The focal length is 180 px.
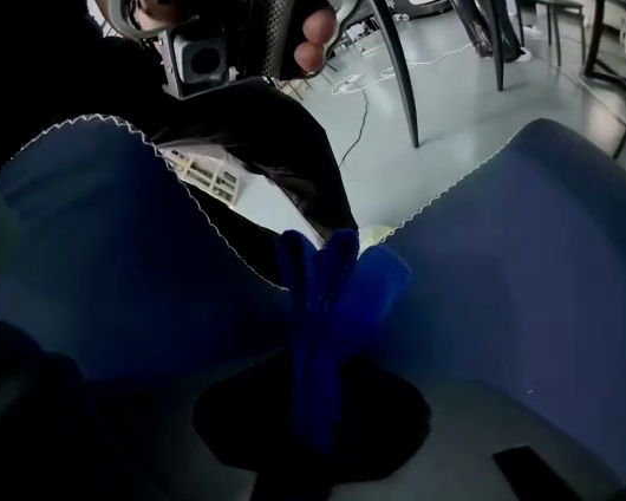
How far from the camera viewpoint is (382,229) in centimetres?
60.7

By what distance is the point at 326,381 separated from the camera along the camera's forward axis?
0.09 m

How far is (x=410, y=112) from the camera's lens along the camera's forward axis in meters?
0.47

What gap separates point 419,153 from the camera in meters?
0.61

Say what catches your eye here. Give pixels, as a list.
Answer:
- bunched blue cloth [340,287]
- dark blue chair [558,268]

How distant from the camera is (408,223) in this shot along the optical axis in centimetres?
16.5
